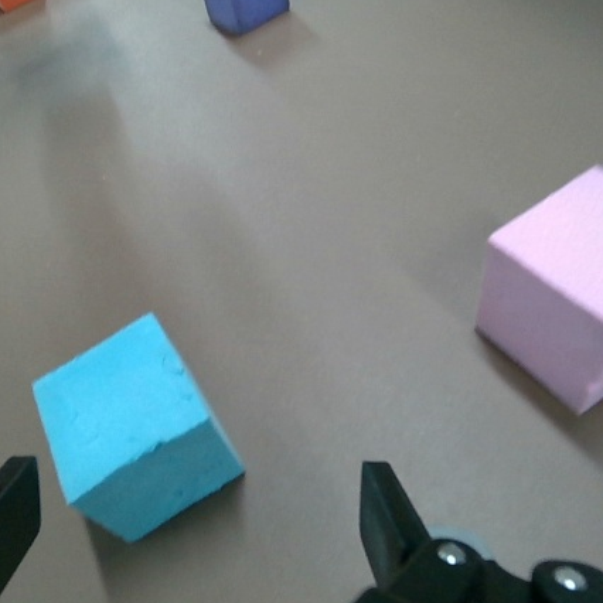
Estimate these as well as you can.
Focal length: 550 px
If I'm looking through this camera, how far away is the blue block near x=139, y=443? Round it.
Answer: Maybe 21 centimetres.
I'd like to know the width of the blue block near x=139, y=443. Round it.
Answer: I'd estimate 6 centimetres.
